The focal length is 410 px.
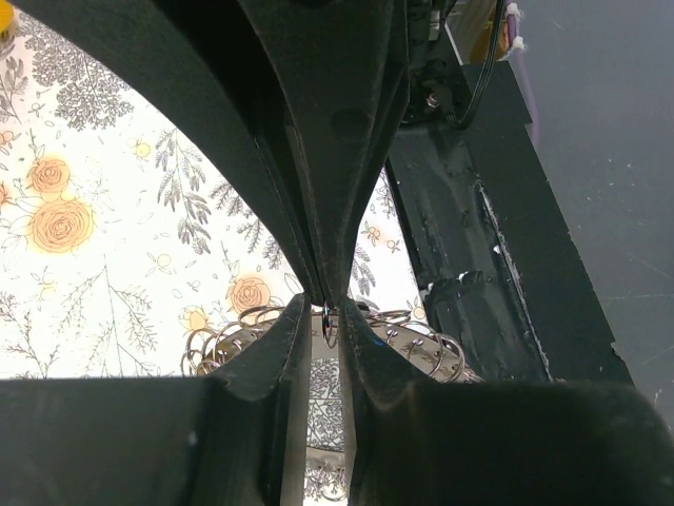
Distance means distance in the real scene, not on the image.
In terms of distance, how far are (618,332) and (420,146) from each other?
0.195 meters

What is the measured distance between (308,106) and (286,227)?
0.142ft

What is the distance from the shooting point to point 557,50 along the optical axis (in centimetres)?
36.0

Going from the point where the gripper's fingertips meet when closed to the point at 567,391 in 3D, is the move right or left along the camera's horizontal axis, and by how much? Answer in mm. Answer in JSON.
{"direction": "right", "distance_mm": 21}

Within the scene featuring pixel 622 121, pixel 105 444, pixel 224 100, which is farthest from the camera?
pixel 622 121

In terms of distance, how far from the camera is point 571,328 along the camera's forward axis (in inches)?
11.19

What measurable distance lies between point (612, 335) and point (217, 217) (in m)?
0.289

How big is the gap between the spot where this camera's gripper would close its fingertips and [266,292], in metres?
0.136

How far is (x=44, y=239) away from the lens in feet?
0.922

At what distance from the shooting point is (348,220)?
4.27 inches

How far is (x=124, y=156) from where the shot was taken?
30.3 centimetres

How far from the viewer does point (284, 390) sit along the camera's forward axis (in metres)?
0.072

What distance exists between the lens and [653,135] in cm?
33.9

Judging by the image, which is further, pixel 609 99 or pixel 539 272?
pixel 609 99

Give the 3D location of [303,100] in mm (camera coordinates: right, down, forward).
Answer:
(-5, -29, 75)

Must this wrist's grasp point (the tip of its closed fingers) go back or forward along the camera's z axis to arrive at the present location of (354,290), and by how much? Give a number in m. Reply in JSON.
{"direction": "forward", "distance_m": 0.134}

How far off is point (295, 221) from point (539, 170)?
0.277m

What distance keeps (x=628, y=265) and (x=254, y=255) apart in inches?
10.77

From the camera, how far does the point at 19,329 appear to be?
0.262 m

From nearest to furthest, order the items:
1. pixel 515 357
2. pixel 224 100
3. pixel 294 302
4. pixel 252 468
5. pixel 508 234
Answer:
1. pixel 252 468
2. pixel 224 100
3. pixel 294 302
4. pixel 515 357
5. pixel 508 234

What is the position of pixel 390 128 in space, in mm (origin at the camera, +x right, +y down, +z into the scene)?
(14, -30, 97)

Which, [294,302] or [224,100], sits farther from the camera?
[294,302]

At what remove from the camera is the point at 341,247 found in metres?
0.117

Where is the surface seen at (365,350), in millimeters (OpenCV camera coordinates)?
(8, 21, 94)

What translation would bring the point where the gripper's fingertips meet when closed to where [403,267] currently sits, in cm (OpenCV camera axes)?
(5.4, -1.1, 14.1)

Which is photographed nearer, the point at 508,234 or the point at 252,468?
the point at 252,468

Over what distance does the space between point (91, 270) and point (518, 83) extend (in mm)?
364
